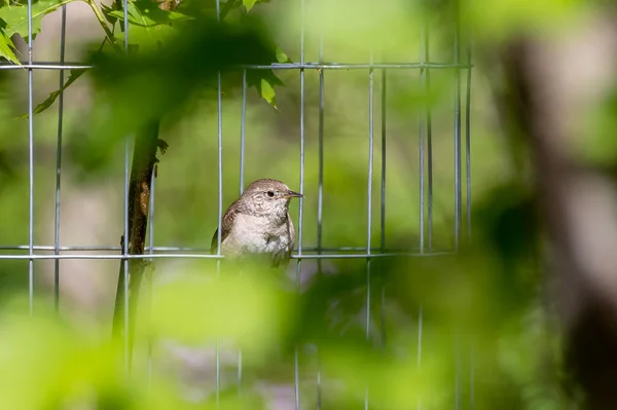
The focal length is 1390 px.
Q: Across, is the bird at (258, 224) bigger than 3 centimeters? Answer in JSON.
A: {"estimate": true}
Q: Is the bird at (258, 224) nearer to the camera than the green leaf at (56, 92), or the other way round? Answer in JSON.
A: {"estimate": "green leaf"}
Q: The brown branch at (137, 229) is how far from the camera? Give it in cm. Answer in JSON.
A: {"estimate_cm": 83.8}
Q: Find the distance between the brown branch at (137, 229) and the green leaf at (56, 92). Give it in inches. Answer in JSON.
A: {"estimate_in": 4.5}
